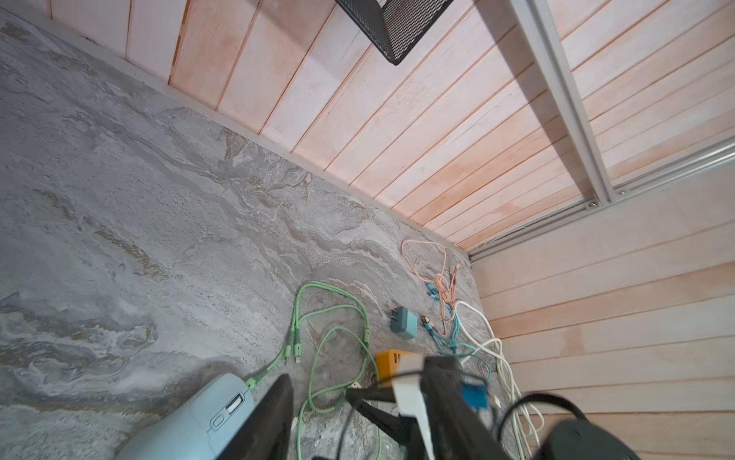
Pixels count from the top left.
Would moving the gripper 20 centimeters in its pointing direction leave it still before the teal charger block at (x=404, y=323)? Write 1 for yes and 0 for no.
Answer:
1
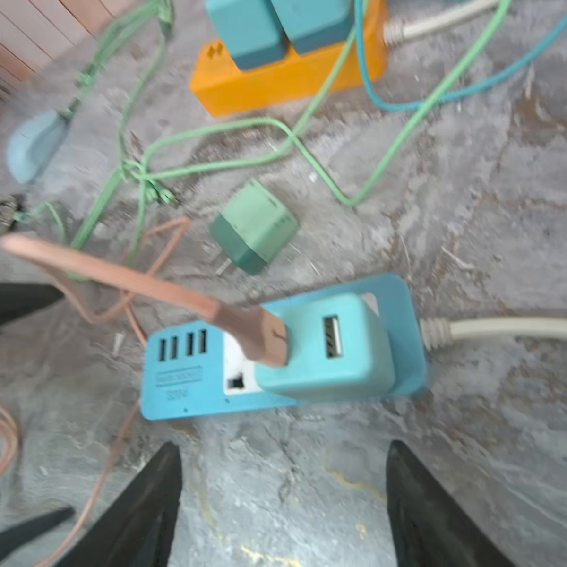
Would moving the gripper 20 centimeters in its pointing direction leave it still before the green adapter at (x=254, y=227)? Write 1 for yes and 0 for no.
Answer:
0
